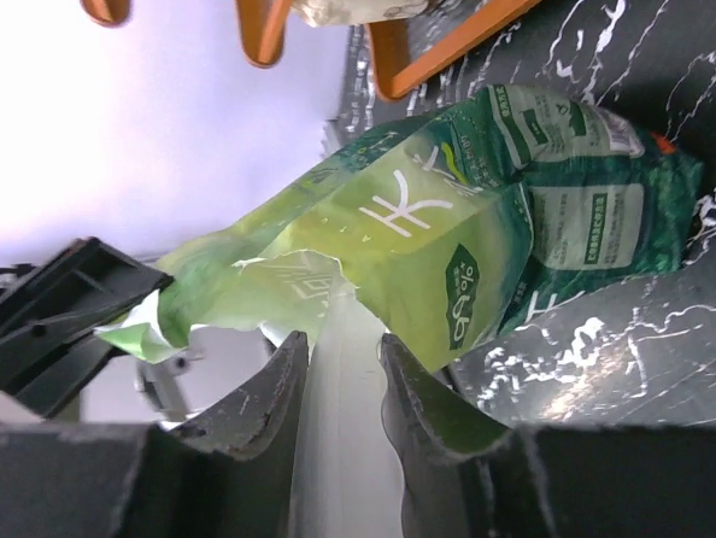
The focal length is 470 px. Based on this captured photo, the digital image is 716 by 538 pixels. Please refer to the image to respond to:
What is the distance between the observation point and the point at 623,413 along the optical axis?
0.309 m

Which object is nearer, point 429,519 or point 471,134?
point 429,519

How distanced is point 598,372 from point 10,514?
354mm

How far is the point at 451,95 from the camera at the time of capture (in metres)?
0.445

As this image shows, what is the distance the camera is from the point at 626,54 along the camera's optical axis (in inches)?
10.55

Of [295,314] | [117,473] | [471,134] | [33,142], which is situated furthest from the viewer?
[33,142]

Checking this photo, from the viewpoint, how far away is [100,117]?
68.5 centimetres

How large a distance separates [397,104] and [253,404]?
0.525 meters

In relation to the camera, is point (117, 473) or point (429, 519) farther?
point (429, 519)

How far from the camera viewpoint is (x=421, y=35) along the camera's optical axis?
476 millimetres

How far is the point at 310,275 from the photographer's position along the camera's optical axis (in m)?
0.195

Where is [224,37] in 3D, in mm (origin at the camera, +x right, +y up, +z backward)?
(-182, 316, -647)

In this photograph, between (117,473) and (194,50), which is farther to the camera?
(194,50)

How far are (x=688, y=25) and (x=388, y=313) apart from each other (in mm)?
214

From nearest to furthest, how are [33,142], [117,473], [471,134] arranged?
[117,473] → [471,134] → [33,142]

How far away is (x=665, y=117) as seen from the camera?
0.827 feet

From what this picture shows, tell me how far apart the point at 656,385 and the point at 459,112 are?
7.96 inches

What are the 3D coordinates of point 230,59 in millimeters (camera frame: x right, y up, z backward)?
(-181, 298, -674)

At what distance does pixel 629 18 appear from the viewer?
263 millimetres

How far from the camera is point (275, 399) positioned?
89 millimetres

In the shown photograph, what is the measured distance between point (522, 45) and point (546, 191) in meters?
0.178

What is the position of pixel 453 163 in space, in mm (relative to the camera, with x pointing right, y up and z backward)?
(43, 47, -213)

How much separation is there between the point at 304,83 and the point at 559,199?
600 mm
